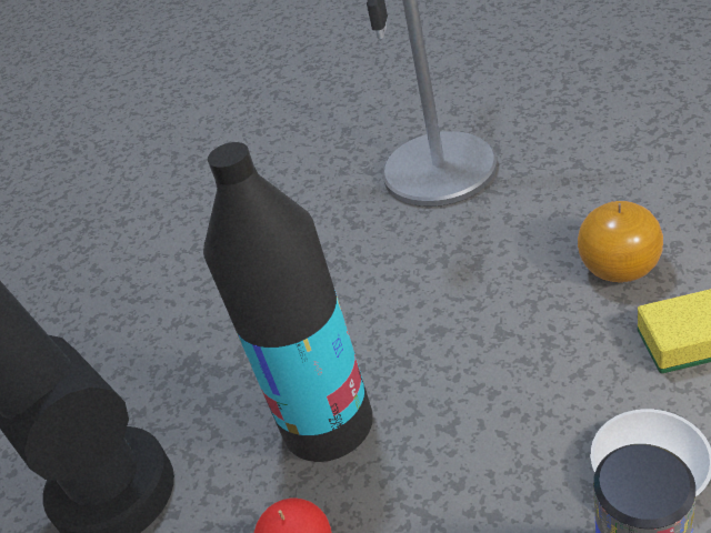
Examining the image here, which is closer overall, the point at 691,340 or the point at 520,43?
the point at 691,340

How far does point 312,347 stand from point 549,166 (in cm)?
47.5

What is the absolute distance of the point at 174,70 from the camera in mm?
1436

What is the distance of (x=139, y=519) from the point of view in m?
0.766

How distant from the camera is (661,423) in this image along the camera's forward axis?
73.0cm

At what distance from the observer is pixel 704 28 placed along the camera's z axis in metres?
1.204

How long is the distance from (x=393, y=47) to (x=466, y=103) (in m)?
0.218

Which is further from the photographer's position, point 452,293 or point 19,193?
point 19,193

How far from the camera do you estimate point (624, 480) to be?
1.894 ft

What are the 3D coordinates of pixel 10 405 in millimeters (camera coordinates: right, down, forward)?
(-261, 106, 672)

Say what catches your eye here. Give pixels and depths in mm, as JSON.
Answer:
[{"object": "bottle", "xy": [284, 310], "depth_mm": 667}, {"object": "sponge", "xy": [698, 329], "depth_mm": 771}, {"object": "plug", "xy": [378, 17], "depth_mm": 797}]

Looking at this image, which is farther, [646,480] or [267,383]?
[267,383]

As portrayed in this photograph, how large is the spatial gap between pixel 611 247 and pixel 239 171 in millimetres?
395

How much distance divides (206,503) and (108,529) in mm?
85

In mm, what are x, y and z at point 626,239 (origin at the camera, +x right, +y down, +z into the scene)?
(260, -26, 827)

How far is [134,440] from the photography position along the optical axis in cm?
81.3

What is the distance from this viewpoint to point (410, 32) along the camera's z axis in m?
0.952

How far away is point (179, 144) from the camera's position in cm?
125.8
